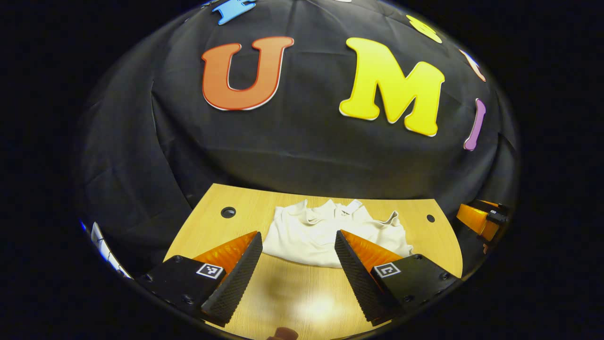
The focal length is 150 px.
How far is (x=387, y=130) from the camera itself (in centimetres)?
38.8

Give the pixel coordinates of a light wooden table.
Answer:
(302, 293)

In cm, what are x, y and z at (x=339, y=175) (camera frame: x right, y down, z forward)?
(12.7, 0.6, 49.3)

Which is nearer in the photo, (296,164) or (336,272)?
(336,272)

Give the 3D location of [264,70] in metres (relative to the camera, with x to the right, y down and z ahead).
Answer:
(-0.094, -0.303, 0.295)

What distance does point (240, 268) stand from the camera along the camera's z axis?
0.082 meters

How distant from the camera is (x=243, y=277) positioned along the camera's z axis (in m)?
0.082

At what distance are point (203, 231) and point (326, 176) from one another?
465 millimetres

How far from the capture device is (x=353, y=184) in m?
0.512

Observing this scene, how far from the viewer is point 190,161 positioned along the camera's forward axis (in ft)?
1.526

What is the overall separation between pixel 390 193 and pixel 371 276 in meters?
0.563

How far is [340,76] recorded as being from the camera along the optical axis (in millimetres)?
299

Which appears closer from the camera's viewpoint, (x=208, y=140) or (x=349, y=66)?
(x=349, y=66)

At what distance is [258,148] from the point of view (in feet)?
1.439

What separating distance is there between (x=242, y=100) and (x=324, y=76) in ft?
0.759

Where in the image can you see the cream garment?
(330,231)

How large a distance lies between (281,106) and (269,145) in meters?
0.135

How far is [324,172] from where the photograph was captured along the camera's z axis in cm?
48.7
